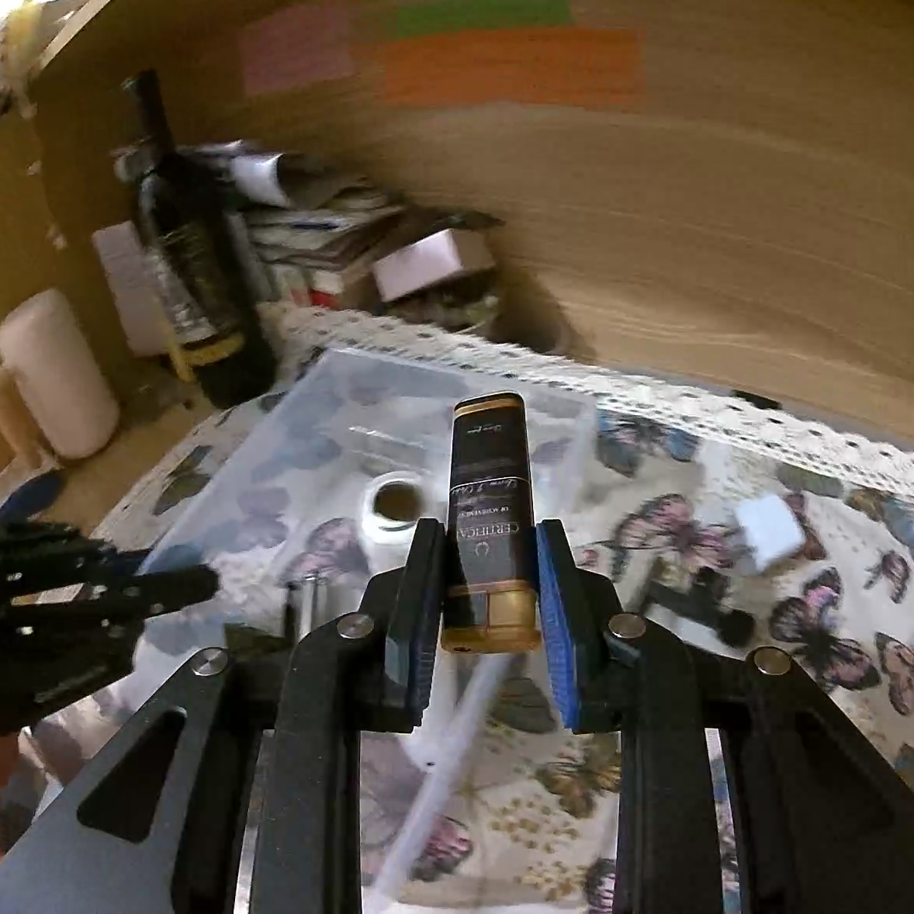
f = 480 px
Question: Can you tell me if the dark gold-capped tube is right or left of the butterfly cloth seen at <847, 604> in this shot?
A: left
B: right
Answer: A

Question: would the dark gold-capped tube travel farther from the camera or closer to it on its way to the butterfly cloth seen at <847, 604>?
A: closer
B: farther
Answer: B

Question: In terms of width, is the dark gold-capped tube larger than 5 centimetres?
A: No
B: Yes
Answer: A

